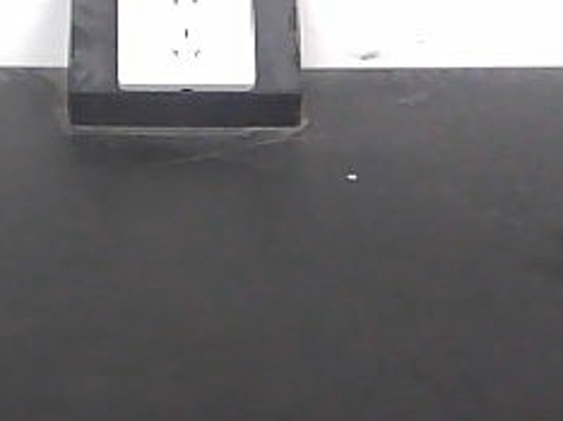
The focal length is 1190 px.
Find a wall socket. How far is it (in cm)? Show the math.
Location: (181, 18)
Opposite edges: (116, 30), (253, 30)
Size in the image = 253 - 116 = 137 px
True size: about 8.5 cm
Distance from the camera = focal length * true size / size in the image = 1190 * 8.5 / 137 = 73.8 cm
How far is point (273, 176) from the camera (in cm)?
69.3
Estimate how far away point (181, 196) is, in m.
0.675
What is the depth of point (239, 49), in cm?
73.4
